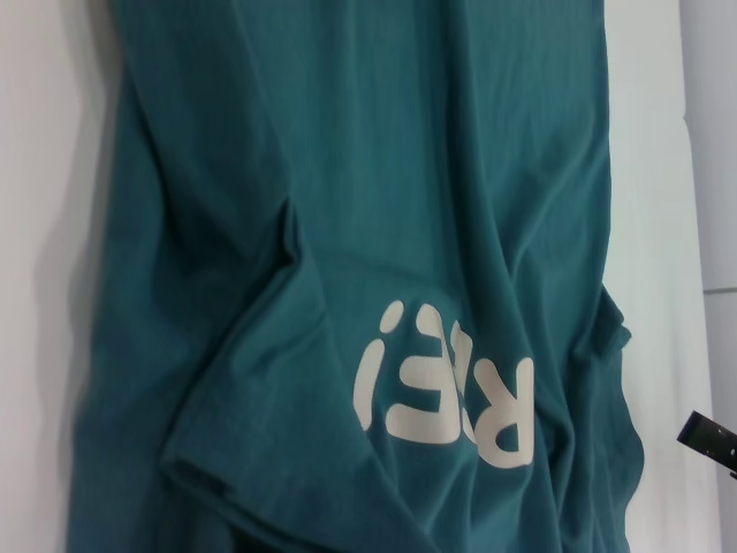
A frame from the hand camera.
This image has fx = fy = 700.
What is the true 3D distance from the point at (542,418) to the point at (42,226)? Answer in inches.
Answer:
The distance separating the point at (542,418) and the point at (42,226) is roughly 10.9 in.
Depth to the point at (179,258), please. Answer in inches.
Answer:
The distance between the lens and the point at (179,258) is 7.6 in.
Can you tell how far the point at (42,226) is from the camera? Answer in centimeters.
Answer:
Relative to the camera, the point at (42,226) sits at a depth of 17.2 cm.
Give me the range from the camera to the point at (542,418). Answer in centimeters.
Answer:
Relative to the camera, the point at (542,418) sits at a depth of 37.0 cm.
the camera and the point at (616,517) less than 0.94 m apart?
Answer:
yes
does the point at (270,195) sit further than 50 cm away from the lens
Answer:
no
